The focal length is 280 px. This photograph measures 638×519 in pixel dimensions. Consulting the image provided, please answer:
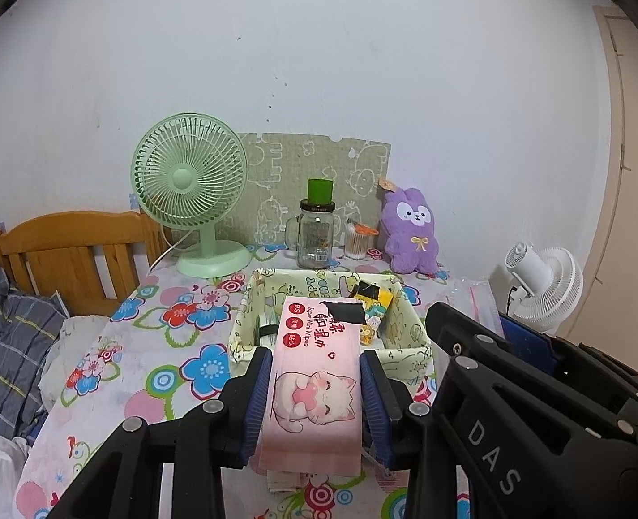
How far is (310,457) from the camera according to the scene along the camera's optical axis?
0.08m

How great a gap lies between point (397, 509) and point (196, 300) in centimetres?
43.5

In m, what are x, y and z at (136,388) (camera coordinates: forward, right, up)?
(0.259, -0.228, -0.155)

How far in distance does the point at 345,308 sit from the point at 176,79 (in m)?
0.70

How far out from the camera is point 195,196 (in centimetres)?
42.2

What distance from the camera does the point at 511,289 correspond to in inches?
26.58

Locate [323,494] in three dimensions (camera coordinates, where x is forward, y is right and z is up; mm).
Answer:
(181, 6, -209)

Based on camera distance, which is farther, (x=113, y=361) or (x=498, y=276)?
(x=498, y=276)

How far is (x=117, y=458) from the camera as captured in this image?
0.140 feet

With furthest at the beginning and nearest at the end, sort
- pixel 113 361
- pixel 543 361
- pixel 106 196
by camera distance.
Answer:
pixel 106 196, pixel 113 361, pixel 543 361

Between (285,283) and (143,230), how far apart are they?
491 millimetres

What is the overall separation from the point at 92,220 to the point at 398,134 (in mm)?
859

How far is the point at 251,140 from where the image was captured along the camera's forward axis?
0.60m

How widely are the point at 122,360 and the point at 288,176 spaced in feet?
1.73

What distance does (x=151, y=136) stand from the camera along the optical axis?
1.210 feet

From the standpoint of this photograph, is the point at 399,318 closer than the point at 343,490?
No

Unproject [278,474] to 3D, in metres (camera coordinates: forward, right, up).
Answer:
(0.186, -0.035, -0.187)

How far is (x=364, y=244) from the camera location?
2.136 feet

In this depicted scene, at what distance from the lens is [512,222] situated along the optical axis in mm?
751

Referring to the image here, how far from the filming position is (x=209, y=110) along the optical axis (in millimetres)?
554

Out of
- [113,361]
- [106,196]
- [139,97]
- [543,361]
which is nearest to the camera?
[543,361]

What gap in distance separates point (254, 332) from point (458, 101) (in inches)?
29.30
